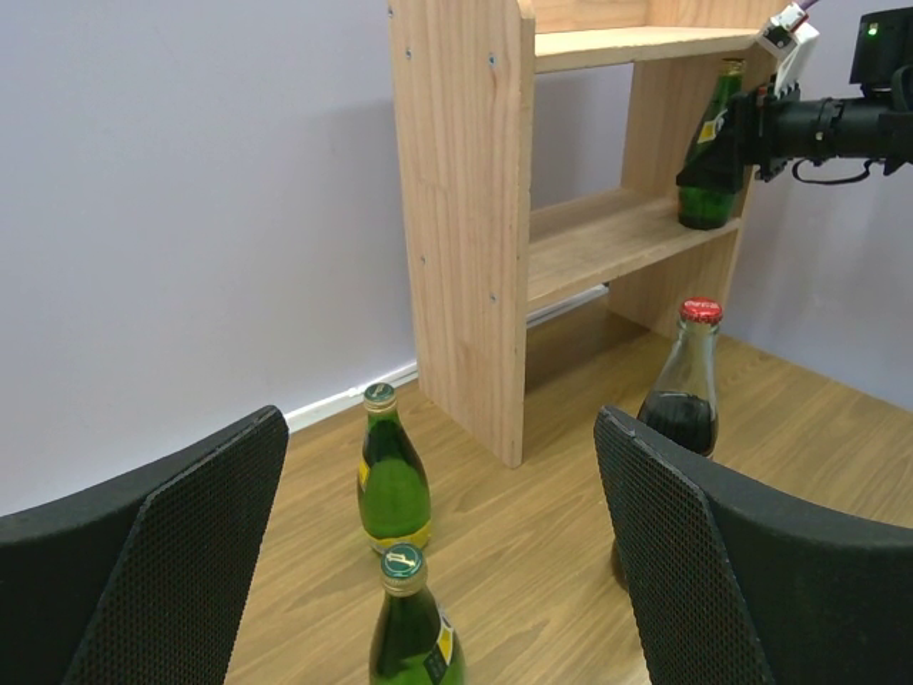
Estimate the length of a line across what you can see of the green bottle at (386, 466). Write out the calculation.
True size: about 5.9 cm
Edge pixels: (358, 471), (422, 462)
Size in the image = sqrt((422 - 358)^2 + (471 - 462)^2) = 65 px
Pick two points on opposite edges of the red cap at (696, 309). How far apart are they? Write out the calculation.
True size: about 2.7 cm
Edge pixels: (680, 306), (722, 314)
Size in the image = sqrt((722 - 680)^2 + (314 - 306)^2) = 43 px
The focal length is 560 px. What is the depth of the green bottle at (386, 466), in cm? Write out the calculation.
Distance = focal length * true size / size in the image = 560 * 5.9 / 65 = 50.8 cm
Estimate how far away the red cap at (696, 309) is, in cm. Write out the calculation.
Distance = focal length * true size / size in the image = 560 * 2.7 / 43 = 35.2 cm
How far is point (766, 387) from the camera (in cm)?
76.2
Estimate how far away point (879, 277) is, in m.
0.730
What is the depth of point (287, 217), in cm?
64.0
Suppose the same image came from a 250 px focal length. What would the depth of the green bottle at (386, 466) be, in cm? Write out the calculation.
Distance = focal length * true size / size in the image = 250 * 5.9 / 65 = 22.7 cm
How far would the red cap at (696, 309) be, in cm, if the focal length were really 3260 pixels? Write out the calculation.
Distance = focal length * true size / size in the image = 3260 * 2.7 / 43 = 204.7 cm
